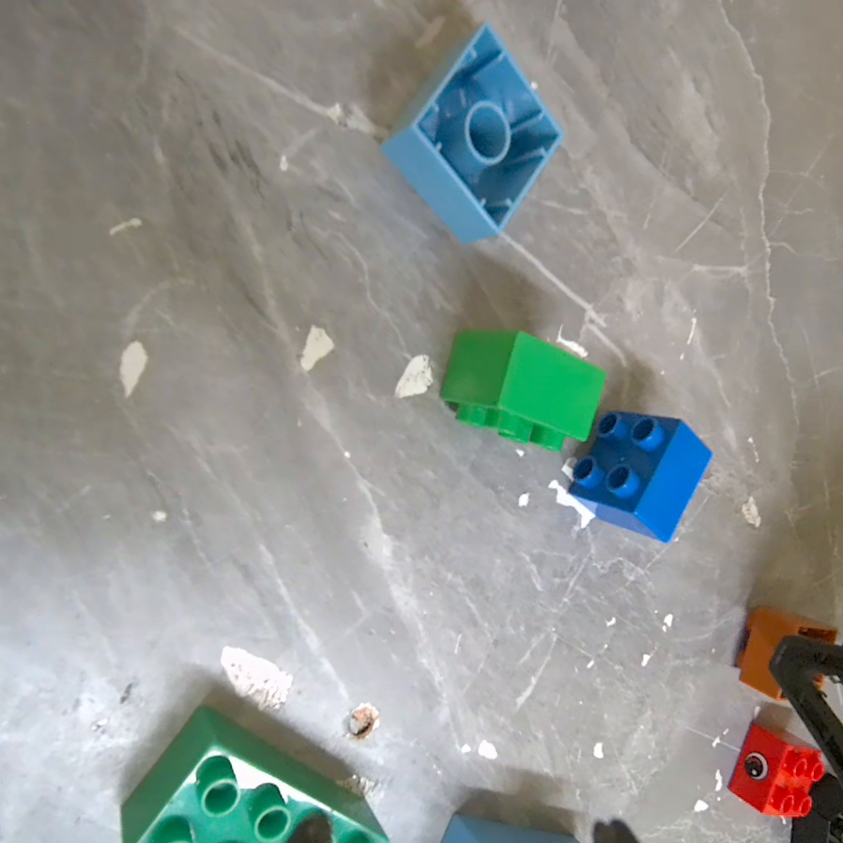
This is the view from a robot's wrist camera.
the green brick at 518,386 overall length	43 mm
